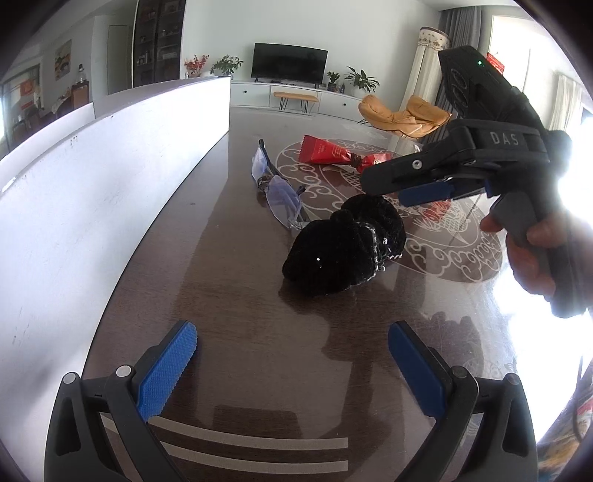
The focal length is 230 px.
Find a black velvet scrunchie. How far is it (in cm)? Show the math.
Position in the image: (340, 251)
Endpoints: (325, 219), (363, 281)
Apparent size = √((363 − 325)² + (281 − 219)²) = 73 px
Real size ≈ 4.3 cm
Distance from the camera = focal length × real size ÷ apparent size = 230 × 4.3 ÷ 73 = 13.5 cm
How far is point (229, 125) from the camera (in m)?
0.35
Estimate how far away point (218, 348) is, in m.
0.11
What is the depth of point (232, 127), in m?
0.34
